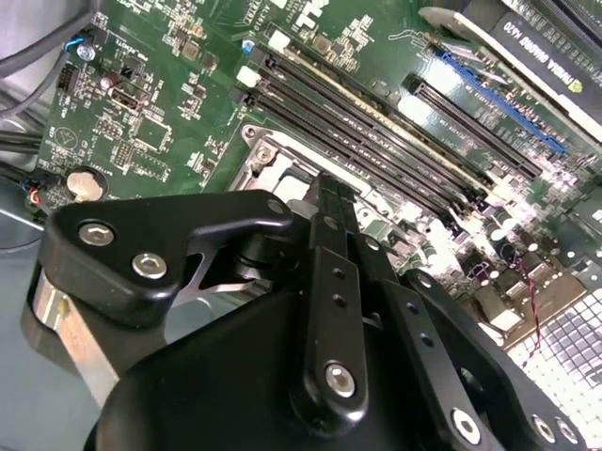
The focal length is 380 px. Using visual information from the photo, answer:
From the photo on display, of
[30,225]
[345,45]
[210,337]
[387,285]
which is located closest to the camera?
[210,337]

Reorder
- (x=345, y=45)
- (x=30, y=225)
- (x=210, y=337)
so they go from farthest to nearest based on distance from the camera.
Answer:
1. (x=30, y=225)
2. (x=345, y=45)
3. (x=210, y=337)

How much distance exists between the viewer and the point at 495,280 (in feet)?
0.84

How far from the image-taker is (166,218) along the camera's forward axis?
3.39 inches

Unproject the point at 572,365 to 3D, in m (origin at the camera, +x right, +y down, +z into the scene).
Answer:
(0.180, 0.094, 0.244)

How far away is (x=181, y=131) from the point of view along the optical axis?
0.665ft

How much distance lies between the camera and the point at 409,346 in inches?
3.06

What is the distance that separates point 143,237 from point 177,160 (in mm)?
145

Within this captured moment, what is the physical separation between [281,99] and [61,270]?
0.481 ft

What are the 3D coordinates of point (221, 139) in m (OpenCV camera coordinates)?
(-0.043, -0.046, 0.205)

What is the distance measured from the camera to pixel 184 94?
0.19 metres

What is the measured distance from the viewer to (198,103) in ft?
0.64

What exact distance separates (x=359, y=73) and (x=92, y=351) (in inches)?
6.66

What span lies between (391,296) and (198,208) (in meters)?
0.05

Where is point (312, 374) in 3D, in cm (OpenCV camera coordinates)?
(0.2, 2.5, 6.1)

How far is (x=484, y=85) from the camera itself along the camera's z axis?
0.546ft

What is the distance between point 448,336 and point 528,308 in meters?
0.18

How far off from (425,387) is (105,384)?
57mm

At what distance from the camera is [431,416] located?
0.06m

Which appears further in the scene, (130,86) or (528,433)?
(130,86)

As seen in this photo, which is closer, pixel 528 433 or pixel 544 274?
pixel 528 433

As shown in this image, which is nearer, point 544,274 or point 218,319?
point 218,319

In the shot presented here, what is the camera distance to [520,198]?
22.4cm
